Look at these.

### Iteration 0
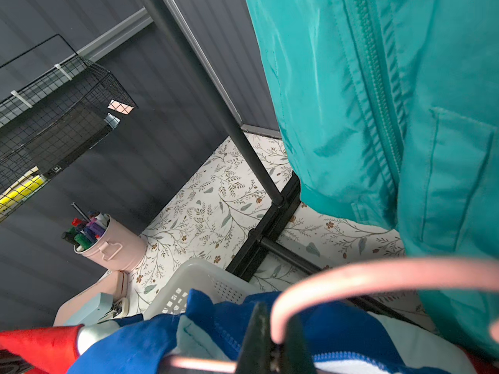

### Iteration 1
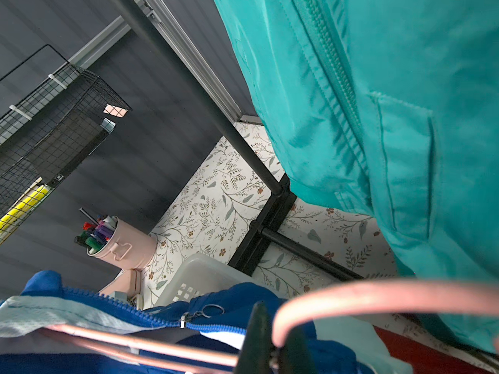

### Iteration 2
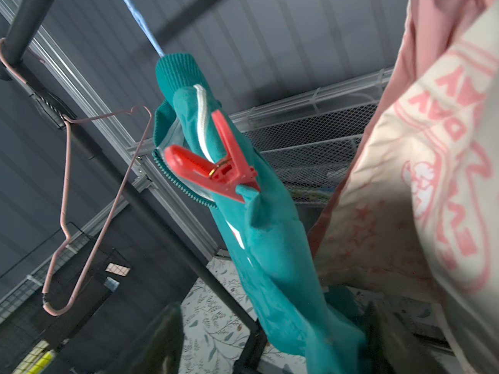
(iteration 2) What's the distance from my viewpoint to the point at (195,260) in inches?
21 in

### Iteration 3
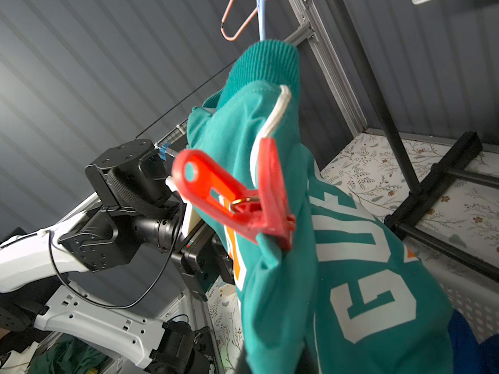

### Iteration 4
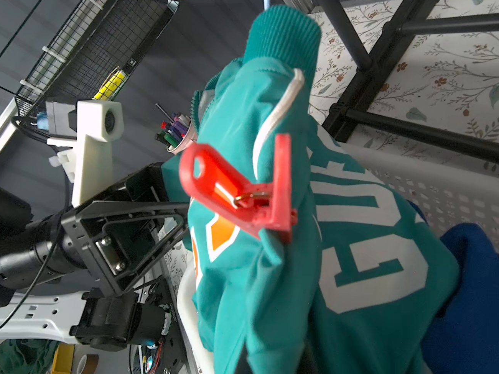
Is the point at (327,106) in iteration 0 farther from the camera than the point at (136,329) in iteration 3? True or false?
False
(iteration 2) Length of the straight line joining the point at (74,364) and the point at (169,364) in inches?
35 in
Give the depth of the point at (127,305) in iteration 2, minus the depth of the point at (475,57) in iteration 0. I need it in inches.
31 in
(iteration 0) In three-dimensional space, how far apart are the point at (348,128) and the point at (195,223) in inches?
21 in
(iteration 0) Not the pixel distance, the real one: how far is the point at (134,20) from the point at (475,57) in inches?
29 in
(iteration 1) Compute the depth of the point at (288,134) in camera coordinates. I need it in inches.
9 in
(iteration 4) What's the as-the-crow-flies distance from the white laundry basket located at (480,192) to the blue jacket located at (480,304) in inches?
3 in
